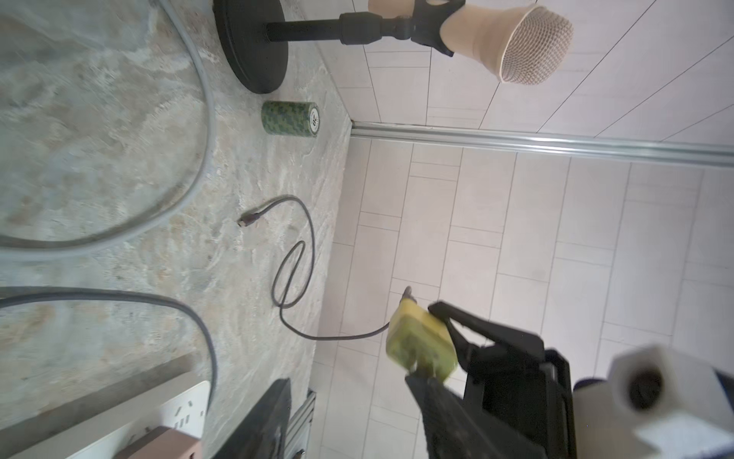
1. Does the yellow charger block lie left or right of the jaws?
right
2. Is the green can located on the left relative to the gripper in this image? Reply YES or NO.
YES.
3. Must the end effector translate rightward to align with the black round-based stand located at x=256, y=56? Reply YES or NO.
NO.
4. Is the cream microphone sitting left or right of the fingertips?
right
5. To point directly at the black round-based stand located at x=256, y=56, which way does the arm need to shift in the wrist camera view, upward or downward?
up
